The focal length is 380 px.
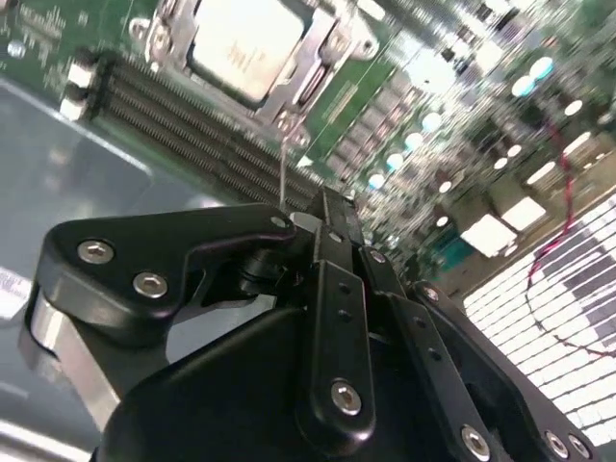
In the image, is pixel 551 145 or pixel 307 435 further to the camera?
pixel 551 145

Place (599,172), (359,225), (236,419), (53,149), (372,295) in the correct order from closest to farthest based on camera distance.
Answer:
(236,419), (372,295), (359,225), (599,172), (53,149)

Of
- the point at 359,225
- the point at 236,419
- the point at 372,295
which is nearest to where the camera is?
the point at 236,419

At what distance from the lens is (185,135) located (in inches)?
8.40

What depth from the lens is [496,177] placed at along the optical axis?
20.5 centimetres

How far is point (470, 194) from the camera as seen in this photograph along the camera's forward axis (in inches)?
8.31

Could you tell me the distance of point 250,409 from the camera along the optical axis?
0.201 feet

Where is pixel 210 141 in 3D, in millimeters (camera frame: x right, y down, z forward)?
(-54, -49, 214)

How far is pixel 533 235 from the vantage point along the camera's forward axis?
188 mm

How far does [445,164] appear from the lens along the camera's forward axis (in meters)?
0.205

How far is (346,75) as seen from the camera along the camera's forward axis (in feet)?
0.608

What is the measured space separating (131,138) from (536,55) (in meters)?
0.212

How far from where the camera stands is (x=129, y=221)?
81mm

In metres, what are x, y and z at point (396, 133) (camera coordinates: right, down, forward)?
(0.047, -0.050, 0.199)

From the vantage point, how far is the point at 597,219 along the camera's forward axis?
0.177 metres

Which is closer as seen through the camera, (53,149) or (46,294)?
(46,294)

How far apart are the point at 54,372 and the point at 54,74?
0.190m

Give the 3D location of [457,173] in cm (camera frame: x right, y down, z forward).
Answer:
(8.2, -3.0, 20.7)

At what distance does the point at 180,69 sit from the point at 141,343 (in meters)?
0.160

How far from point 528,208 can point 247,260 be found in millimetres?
147

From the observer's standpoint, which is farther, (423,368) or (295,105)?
(295,105)

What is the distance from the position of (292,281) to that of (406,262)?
153 mm

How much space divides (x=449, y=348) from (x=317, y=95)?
13.5 cm
